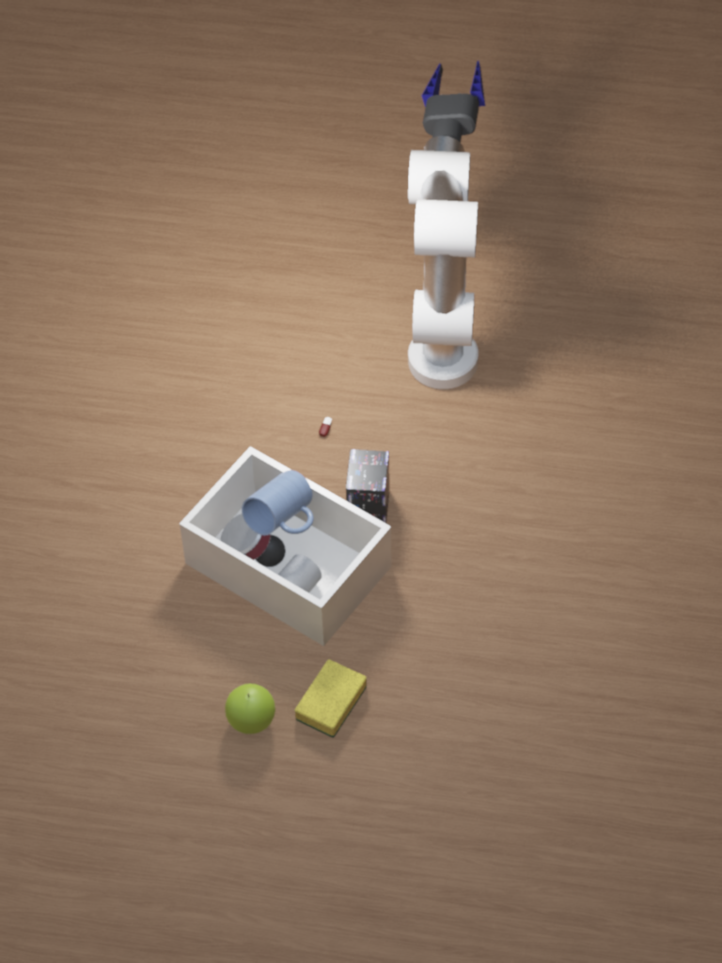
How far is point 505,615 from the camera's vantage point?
13.398 feet

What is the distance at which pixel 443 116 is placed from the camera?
439.0 centimetres

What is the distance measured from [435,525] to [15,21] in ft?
5.119

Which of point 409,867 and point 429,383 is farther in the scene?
point 429,383

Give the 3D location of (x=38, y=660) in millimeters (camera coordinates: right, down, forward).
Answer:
(-549, 304, 4050)

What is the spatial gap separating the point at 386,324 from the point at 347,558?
1.761ft

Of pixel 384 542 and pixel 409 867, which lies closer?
pixel 409 867

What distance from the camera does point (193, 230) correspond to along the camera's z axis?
182.11 inches

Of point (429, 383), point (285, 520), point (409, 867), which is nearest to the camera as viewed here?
point (409, 867)

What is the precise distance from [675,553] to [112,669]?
995 millimetres

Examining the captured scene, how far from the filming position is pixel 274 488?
4.060 m

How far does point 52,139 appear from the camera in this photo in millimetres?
4780

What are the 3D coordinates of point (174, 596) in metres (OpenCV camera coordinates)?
(-0.323, 0.199, 4.121)

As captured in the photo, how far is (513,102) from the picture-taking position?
481.3cm

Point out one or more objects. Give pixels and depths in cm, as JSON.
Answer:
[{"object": "sponge", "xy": [331, 698], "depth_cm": 395.6}, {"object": "can", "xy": [243, 538], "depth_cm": 409.2}]

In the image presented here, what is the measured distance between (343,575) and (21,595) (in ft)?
1.894

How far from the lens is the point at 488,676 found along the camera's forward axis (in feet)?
13.162

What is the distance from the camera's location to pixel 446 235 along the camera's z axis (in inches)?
163.89
